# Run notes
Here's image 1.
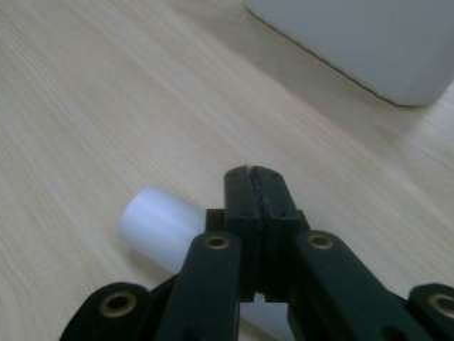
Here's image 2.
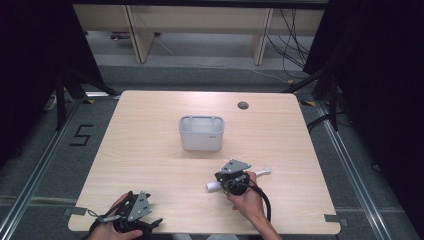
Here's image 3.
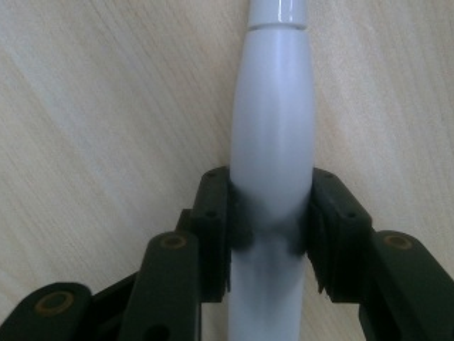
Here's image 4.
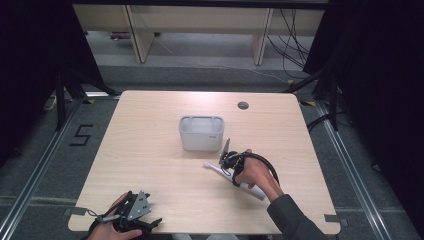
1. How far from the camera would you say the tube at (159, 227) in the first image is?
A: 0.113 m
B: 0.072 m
A
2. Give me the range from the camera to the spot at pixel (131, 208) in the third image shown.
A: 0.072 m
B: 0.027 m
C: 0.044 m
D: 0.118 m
D
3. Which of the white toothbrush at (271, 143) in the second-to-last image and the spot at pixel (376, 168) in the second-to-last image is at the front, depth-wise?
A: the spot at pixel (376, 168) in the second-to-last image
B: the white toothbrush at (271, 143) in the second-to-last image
B
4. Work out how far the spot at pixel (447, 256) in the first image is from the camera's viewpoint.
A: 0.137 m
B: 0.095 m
A
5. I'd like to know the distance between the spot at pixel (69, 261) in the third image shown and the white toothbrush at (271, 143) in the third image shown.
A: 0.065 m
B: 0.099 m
B
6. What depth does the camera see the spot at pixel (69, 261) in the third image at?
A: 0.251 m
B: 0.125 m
B
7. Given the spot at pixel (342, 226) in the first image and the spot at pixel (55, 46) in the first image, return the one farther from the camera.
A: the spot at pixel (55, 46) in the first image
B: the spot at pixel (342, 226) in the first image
A
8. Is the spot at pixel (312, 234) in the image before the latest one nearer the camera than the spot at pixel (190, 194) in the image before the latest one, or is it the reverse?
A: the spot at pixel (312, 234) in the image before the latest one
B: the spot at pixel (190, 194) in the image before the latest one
A
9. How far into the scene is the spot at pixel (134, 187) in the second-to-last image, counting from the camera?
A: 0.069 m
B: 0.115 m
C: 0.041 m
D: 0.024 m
B
